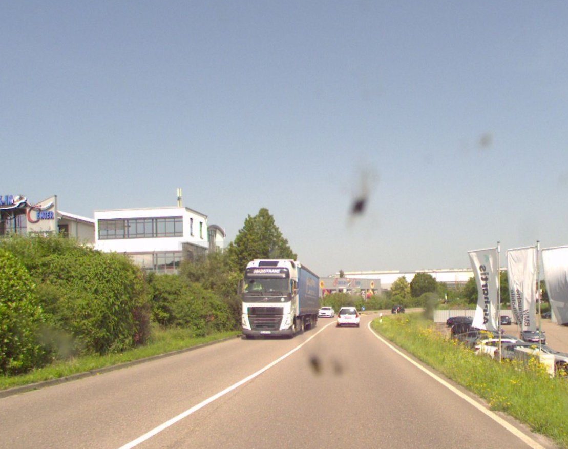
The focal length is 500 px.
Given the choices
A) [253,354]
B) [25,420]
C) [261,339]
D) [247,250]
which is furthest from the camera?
[247,250]

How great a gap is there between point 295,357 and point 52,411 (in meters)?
8.08

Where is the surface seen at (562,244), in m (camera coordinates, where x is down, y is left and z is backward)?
(0.81, -11.92, -20.29)

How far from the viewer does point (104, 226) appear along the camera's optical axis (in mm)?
64421

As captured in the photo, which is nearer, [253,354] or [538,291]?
[253,354]

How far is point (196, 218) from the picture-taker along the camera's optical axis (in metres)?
66.9

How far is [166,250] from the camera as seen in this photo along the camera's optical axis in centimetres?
6277

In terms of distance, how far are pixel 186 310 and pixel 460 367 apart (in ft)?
48.8

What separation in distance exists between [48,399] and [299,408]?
16.0 ft

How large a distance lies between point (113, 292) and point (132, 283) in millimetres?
1411

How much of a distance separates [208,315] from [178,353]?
7970 millimetres

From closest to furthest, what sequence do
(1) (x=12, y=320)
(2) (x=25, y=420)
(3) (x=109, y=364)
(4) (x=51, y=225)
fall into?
1. (2) (x=25, y=420)
2. (1) (x=12, y=320)
3. (3) (x=109, y=364)
4. (4) (x=51, y=225)

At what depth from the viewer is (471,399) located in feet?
24.5

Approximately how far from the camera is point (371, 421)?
626 cm

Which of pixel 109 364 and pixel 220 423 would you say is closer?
pixel 220 423

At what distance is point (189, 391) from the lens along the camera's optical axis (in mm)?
9276

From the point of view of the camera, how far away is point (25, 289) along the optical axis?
1176cm

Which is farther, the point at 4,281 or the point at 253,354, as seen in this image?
the point at 253,354

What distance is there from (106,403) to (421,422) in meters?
5.28

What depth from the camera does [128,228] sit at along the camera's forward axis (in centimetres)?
6472

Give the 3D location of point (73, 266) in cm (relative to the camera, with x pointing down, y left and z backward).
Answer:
(128, 596, -1484)

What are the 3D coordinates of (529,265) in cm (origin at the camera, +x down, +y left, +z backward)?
(170, -1054, -2038)

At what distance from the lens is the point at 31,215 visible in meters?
63.5
